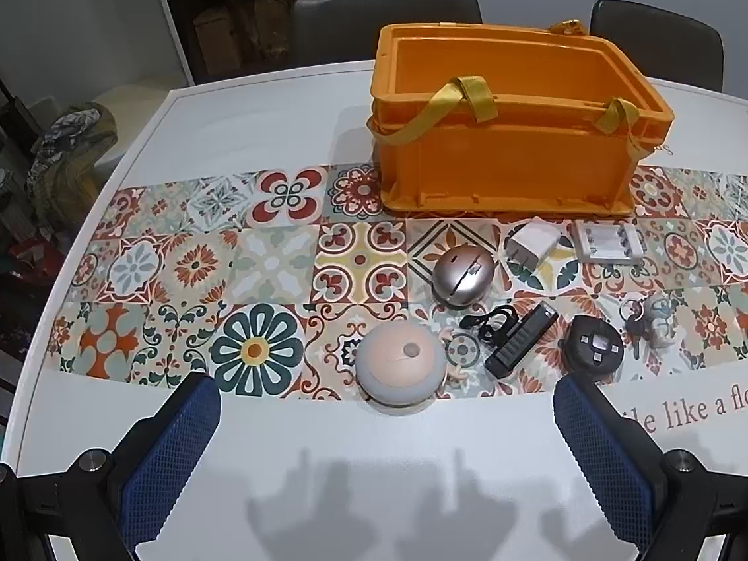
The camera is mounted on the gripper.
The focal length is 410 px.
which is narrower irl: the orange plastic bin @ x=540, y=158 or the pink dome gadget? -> the pink dome gadget
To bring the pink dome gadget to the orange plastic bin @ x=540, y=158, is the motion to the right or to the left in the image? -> right
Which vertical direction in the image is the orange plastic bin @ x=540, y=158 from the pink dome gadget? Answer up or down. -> up
